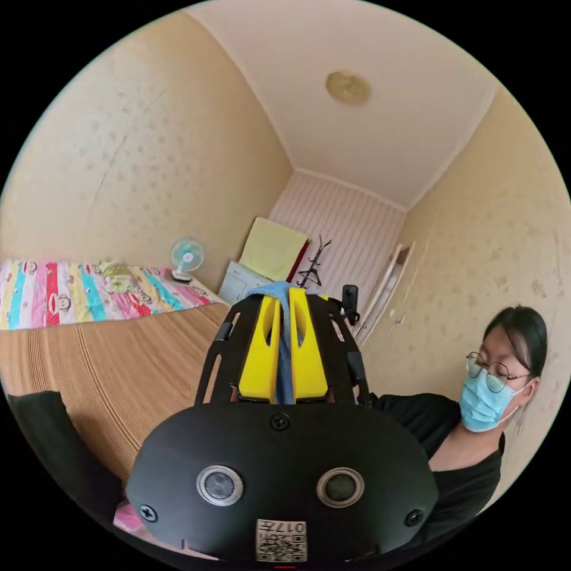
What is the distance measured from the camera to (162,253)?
1684 mm

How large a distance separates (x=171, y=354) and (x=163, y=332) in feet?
0.689

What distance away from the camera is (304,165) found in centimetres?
299.5

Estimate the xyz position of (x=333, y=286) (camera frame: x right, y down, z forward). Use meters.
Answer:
(0.869, -0.113, 3.220)

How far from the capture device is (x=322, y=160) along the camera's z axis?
8.505 ft

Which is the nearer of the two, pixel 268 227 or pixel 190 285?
pixel 190 285

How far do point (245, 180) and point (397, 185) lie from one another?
8.605 feet

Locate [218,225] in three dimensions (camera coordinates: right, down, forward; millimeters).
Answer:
(-1100, -1035, 2365)

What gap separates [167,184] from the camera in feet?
4.211

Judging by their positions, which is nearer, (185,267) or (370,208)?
(185,267)

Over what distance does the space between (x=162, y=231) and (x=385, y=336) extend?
2.869 m

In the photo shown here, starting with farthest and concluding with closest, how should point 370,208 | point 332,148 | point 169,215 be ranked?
point 370,208 > point 332,148 > point 169,215

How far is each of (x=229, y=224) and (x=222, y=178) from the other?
81.6 centimetres

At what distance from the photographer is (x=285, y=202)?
336.5cm

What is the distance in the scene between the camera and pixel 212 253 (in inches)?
101.09

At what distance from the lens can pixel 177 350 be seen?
89.2 centimetres

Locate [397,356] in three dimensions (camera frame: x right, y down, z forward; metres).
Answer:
(0.984, 0.583, 1.268)

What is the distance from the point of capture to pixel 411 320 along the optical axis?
4.412 feet

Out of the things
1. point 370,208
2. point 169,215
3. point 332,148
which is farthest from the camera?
point 370,208

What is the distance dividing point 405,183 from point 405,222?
2.922 feet

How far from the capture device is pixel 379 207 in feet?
9.690

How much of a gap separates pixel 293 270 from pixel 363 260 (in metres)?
1.400
